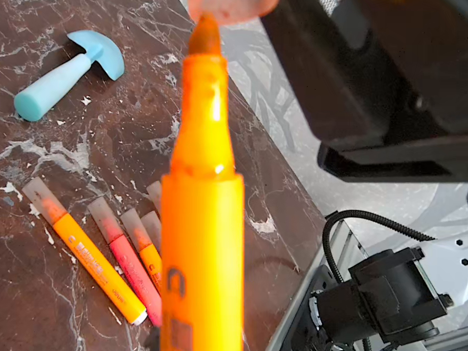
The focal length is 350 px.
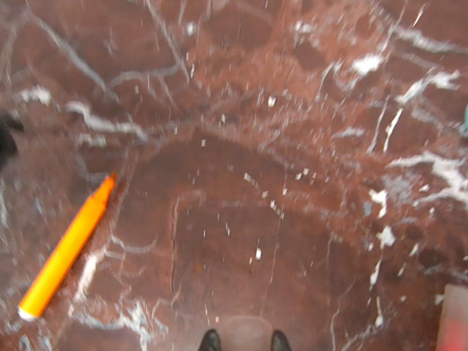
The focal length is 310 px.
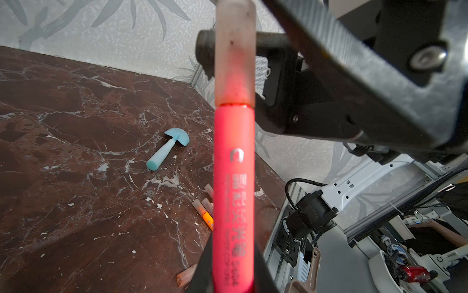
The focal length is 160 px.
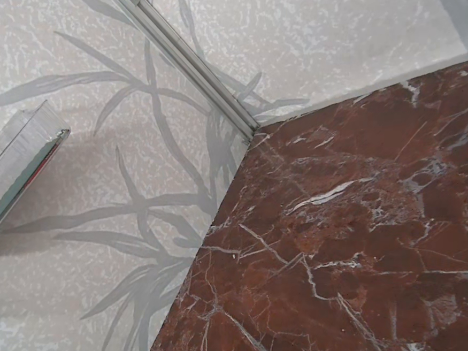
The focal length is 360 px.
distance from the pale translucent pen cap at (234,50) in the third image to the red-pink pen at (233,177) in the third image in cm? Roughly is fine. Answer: roughly 4 cm
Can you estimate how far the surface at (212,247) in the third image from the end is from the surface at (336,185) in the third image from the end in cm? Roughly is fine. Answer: roughly 10 cm
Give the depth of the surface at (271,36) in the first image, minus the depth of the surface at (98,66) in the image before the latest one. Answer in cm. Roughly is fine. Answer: -43 cm
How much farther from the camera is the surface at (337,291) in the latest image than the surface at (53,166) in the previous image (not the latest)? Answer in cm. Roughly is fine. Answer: 19 cm
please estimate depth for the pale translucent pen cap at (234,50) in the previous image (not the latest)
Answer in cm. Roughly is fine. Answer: roughly 6 cm
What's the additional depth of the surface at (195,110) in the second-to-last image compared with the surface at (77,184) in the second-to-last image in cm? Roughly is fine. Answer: roughly 43 cm
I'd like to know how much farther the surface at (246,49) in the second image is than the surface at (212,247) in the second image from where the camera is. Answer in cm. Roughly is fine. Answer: roughly 5 cm
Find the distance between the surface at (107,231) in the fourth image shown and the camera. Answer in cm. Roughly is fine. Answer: roughly 63 cm
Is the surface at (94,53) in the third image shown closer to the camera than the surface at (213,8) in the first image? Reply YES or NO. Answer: NO
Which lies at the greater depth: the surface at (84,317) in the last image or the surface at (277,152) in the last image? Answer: the surface at (277,152) in the last image
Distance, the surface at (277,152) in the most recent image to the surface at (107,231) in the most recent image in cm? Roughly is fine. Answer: roughly 34 cm
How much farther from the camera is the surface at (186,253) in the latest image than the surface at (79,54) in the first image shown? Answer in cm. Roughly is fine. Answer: 38 cm
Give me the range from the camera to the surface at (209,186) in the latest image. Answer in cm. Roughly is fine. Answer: roughly 79 cm
